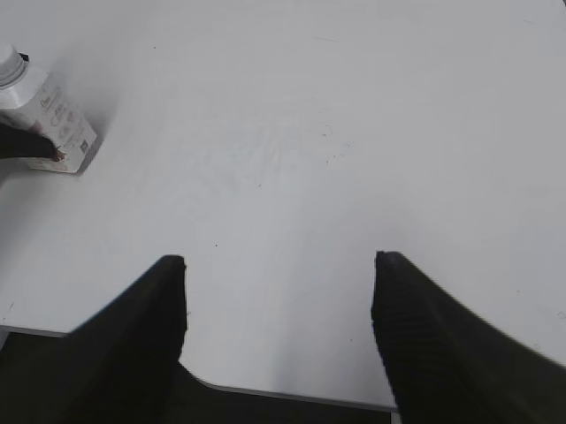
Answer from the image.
- straight-line distance the bottle @ column 54, row 124 to the point at column 378, row 14 (cm): 42.9
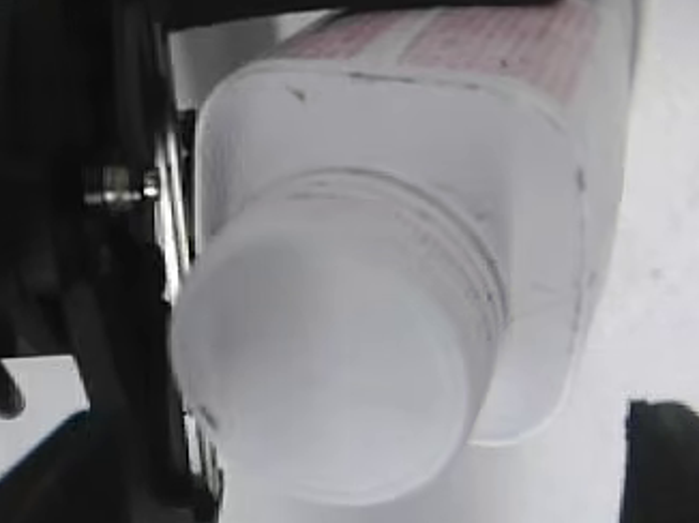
- straight-line distance the cap @ column 329, row 356 to the bottle @ column 522, row 155 (cm): 3.7
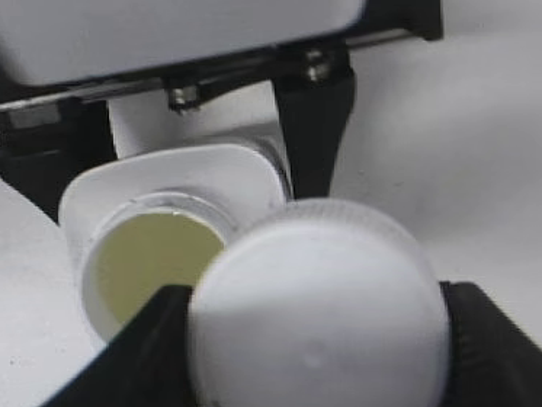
- straight-line distance the cap @ column 320, row 355 to the open bottle @ column 150, row 258 (cm): 6.8
